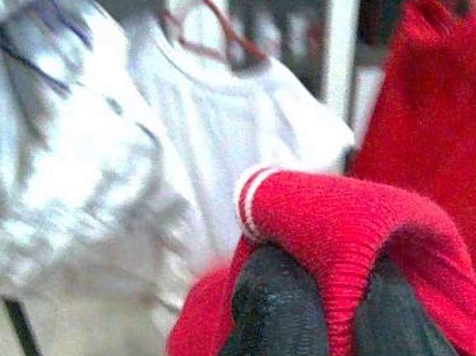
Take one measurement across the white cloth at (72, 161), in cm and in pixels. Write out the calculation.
Real size ≈ 31.5 cm
Opposite edges: (56, 294), (93, 3)
Apparent size = √((93 - 56)² + (294 - 3)²) = 293 px
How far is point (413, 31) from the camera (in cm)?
61.3
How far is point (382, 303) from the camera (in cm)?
6.8
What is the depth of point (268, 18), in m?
1.13
